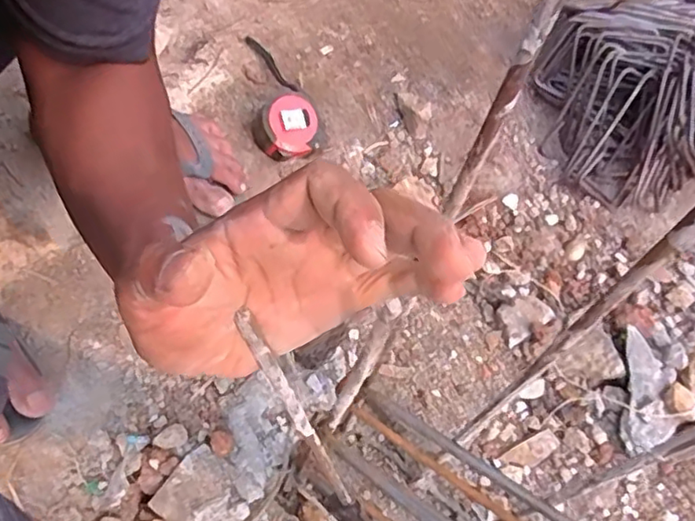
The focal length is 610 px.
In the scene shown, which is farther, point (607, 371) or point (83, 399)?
point (607, 371)

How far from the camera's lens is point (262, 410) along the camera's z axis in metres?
0.62

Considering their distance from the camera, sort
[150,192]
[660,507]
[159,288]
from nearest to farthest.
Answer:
[159,288] → [150,192] → [660,507]

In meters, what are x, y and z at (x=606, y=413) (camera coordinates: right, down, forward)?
(0.265, 0.158, 0.648)

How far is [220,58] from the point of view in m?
0.76

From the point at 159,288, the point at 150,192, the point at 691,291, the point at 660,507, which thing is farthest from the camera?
the point at 691,291

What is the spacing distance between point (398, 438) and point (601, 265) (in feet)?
1.12

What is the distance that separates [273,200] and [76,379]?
0.43 meters

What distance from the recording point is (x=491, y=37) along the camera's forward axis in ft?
2.73

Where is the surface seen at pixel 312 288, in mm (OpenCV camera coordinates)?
(-16, 13, 281)

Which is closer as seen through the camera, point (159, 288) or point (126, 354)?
point (159, 288)

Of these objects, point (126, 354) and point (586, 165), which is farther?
point (586, 165)

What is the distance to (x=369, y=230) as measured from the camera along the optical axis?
0.21 m

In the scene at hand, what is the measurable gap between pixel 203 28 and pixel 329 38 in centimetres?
16.3

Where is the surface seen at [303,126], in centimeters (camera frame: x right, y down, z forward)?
(-5.1, -15.1, 69.0)

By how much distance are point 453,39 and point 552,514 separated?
596 millimetres

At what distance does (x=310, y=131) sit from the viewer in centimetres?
69.2

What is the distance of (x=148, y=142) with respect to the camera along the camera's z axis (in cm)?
37.7

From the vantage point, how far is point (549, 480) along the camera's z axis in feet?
2.13

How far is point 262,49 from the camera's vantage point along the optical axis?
0.77m

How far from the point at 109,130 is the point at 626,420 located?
21.91 inches

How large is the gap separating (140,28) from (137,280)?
0.790 feet

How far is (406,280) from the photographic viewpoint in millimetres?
283
